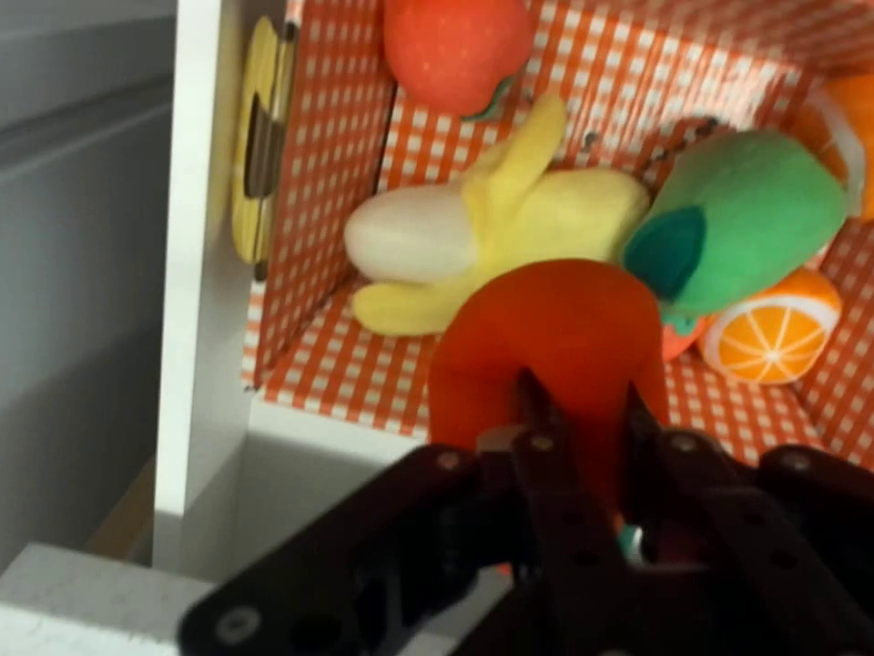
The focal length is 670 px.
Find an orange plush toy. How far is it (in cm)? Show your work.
Position in the image: (459, 42)
Edge pixels: (386, 59), (527, 59)
Apparent span = 527 - 386 = 141 px
Physical span ≈ 5.3 cm
Distance from the camera = focal length · physical span / apparent span = 670 · 5.3 / 141 = 25.2 cm
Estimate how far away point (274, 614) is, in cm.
8.5
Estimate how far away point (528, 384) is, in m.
0.160
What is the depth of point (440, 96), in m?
0.251
